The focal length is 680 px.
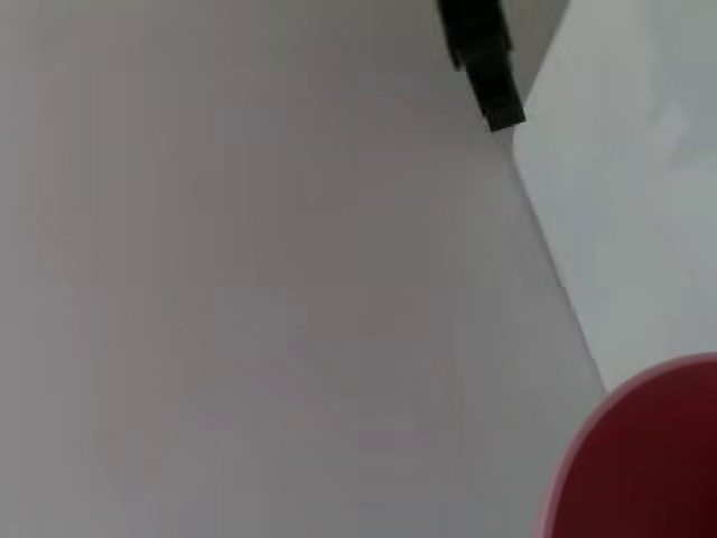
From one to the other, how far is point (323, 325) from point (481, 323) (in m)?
0.132

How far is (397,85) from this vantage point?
26.26 inches

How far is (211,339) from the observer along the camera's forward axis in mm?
527

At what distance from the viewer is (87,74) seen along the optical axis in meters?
0.623

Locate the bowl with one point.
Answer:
[661,460]

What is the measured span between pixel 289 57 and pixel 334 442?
37.1cm

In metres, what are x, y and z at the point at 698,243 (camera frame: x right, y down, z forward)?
(0.212, -0.017, 0.421)

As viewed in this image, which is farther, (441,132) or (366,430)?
(441,132)

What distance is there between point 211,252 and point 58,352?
0.137 metres

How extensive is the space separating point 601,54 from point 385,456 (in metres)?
0.336

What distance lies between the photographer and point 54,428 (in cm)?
49.1

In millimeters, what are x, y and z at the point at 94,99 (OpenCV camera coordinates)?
(-228, -154, 613)

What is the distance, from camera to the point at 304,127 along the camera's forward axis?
2.066ft

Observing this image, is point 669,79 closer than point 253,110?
Yes

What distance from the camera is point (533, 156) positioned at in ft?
2.035

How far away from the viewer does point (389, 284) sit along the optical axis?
571 millimetres

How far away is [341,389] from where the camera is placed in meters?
0.520
